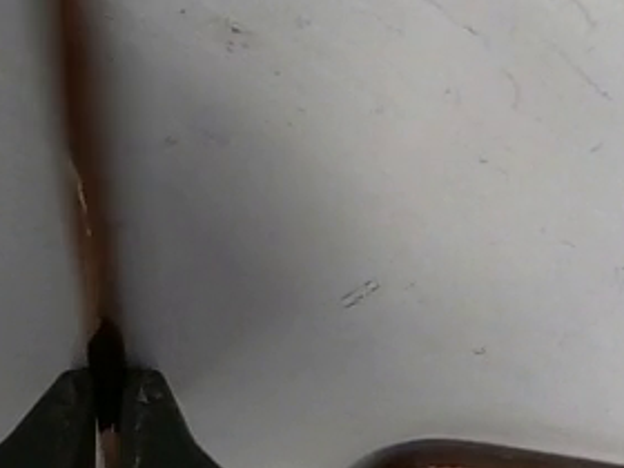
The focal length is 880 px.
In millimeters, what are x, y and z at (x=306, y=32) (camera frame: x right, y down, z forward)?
(-1, -24, 106)

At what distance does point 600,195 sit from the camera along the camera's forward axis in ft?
0.417

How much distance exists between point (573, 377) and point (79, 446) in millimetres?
84

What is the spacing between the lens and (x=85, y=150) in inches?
4.35

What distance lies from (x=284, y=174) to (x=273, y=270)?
0.65 inches

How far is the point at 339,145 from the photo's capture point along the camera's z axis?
0.116 metres

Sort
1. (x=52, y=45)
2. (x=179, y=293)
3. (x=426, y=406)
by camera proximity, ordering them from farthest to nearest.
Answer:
(x=426, y=406) → (x=179, y=293) → (x=52, y=45)

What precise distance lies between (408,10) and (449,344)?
56 mm

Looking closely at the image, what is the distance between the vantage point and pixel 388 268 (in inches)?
5.13

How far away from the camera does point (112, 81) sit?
0.345 ft

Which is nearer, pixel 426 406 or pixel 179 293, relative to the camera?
pixel 179 293

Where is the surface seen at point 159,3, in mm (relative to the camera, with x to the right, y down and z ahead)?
(-18, -26, 100)

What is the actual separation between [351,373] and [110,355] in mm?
39

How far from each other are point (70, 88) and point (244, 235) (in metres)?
0.032

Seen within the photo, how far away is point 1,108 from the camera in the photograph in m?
0.105

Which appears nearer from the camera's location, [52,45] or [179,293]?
[52,45]

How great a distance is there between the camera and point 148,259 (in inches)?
4.83

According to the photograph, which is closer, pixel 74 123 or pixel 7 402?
pixel 74 123

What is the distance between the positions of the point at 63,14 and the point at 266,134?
0.030 metres

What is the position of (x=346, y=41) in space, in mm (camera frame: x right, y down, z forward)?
(4, -23, 107)

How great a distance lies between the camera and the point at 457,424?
154 millimetres

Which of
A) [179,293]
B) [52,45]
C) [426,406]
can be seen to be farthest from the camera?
[426,406]

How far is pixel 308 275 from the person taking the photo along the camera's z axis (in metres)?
0.129
